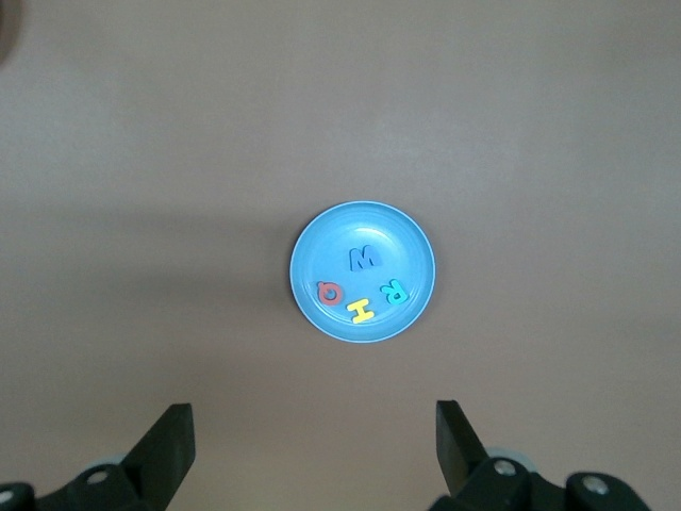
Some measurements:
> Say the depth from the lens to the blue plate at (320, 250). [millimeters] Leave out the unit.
570
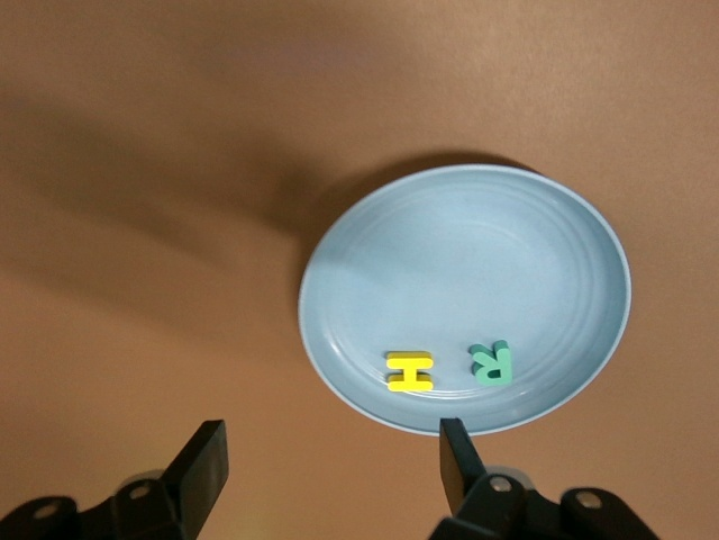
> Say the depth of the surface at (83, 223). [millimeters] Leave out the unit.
269
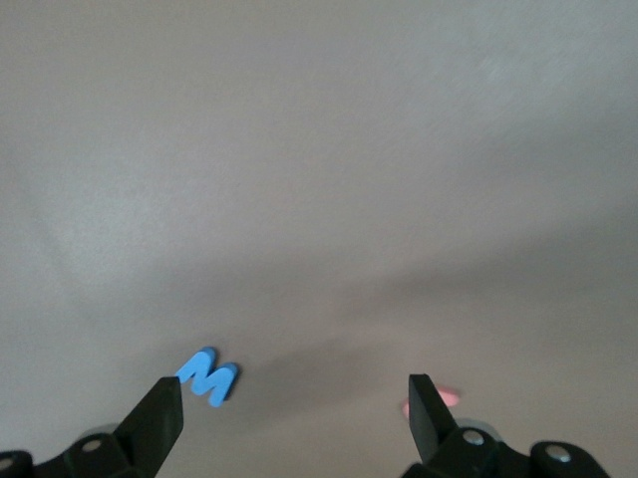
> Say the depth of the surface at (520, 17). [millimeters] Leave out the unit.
224
